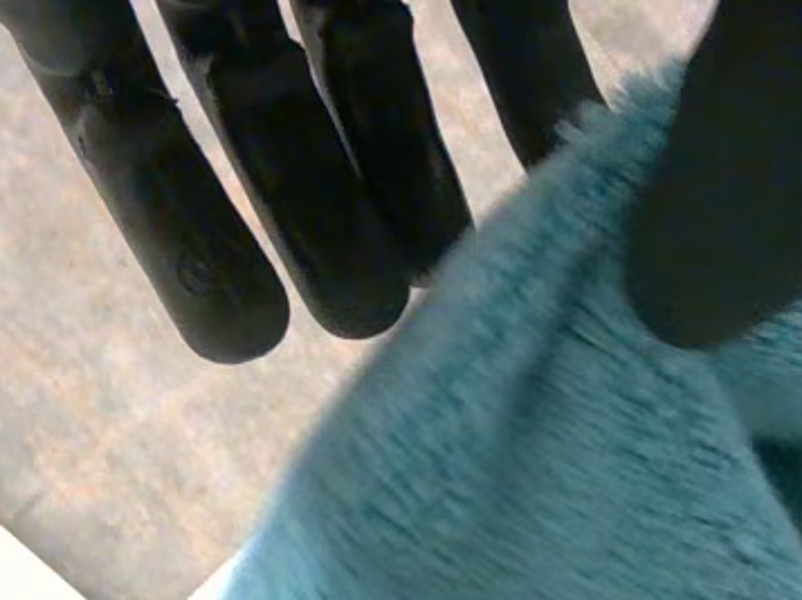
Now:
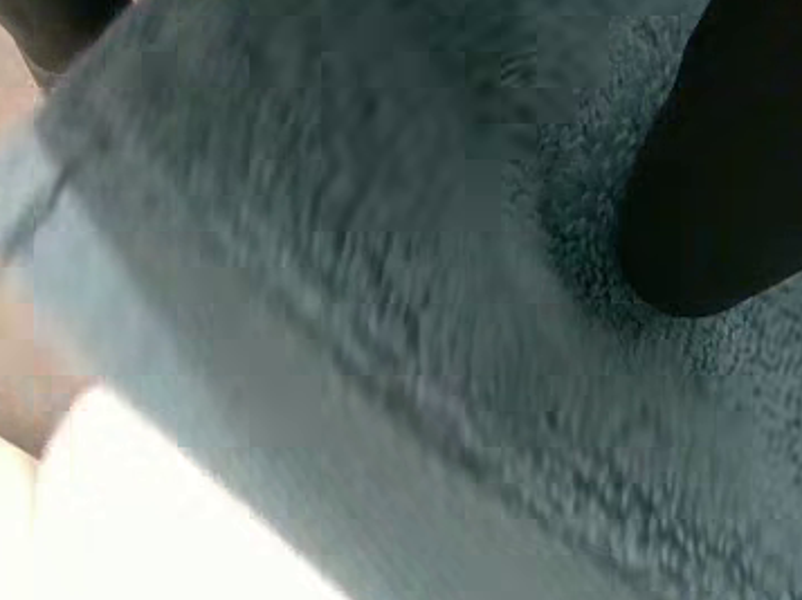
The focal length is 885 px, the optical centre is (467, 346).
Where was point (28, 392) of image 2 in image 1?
[145, 587]
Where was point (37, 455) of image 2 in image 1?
out of view
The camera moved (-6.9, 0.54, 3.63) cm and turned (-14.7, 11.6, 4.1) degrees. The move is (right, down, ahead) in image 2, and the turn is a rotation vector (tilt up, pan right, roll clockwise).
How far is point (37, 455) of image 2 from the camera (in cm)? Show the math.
Same point in image 1: out of view, so can't triangulate
Depth ≈ 61.8 cm
